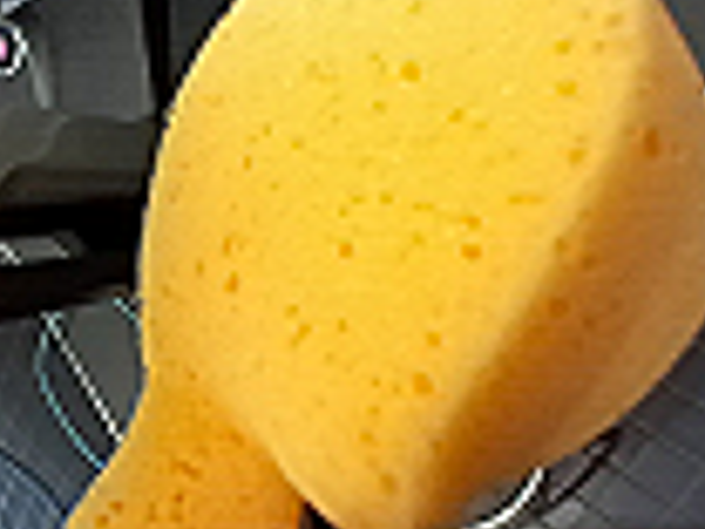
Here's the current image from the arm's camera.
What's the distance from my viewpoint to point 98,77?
around 53.1 cm
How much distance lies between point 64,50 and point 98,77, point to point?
around 5.7 cm
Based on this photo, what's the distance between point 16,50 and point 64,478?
around 72.2 cm
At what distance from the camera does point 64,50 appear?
around 54.6 cm
